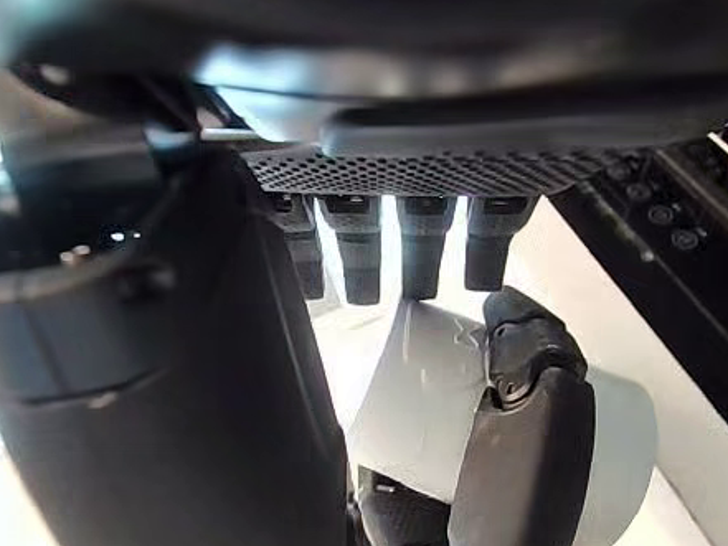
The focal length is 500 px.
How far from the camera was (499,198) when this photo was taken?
130 mm

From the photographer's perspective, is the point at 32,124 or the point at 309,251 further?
the point at 309,251

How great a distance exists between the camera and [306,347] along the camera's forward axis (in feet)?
0.256

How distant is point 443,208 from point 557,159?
2.56 inches

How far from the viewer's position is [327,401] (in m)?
0.084

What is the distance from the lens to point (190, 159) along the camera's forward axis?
6.3cm

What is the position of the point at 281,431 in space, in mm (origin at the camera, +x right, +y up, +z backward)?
(-12, -23, -72)

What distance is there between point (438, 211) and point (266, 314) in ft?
0.295

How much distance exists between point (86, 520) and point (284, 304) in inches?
1.46

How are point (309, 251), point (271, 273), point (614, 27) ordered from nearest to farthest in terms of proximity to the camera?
point (614, 27), point (271, 273), point (309, 251)

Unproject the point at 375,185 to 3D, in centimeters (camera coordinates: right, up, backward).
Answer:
(0.2, 1.7, -9.8)

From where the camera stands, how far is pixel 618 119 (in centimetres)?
5.6

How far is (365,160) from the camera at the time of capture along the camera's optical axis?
85 mm

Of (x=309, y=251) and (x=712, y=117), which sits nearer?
(x=712, y=117)

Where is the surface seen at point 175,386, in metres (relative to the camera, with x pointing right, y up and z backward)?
(-0.023, -0.014, -0.061)

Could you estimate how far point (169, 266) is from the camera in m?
0.058

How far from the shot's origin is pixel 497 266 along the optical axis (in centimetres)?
14.7

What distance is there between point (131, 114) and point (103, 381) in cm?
3.0

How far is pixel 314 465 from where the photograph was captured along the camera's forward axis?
78 mm

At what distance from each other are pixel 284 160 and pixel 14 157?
4.1 cm

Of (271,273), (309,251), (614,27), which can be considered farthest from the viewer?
(309,251)

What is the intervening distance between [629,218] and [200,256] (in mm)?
379

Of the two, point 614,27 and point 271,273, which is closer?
point 614,27
